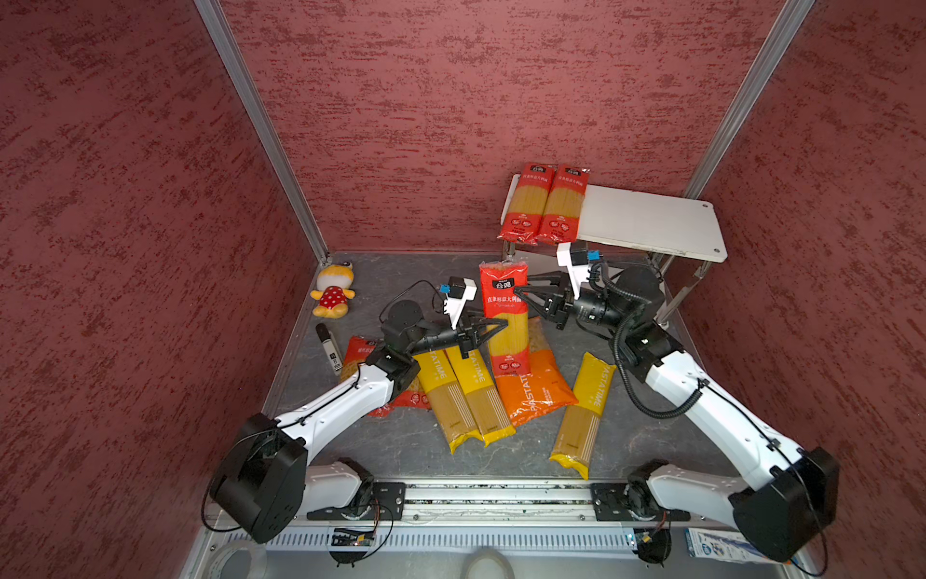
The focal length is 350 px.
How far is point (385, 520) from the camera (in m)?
0.73
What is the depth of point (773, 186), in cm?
78.7
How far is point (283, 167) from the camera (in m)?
0.98
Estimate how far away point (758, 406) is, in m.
0.83
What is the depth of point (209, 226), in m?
0.74
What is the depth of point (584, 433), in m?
0.82
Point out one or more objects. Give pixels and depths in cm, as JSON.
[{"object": "aluminium base rail", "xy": [455, 517], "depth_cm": 74.2}, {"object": "orange macaroni bag", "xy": [544, 389], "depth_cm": 88.2}, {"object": "yellow plush toy red dress", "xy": [333, 292], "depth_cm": 104.4}, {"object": "white two-tier metal shelf", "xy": [656, 226], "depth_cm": 132.7}, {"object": "red macaroni bag", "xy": [414, 396], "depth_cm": 87.0}]
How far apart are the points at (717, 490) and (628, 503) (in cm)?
27.5
